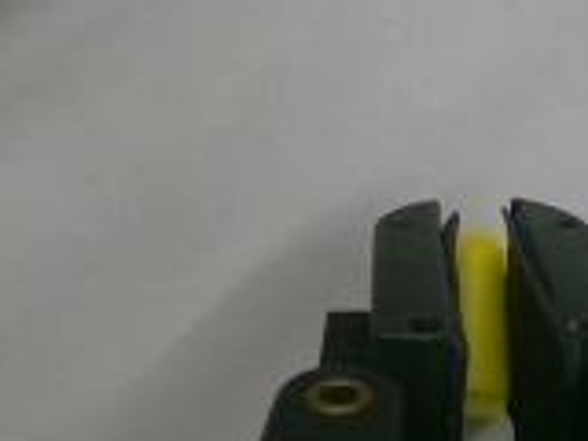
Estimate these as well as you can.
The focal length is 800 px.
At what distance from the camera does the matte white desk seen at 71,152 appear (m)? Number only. 0.129
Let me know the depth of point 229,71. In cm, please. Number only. 13.4
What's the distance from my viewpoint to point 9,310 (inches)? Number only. 4.7
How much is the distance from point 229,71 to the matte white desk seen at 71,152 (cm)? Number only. 2.8
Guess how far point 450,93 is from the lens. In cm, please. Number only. 13.0
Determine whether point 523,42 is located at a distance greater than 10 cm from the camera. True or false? true
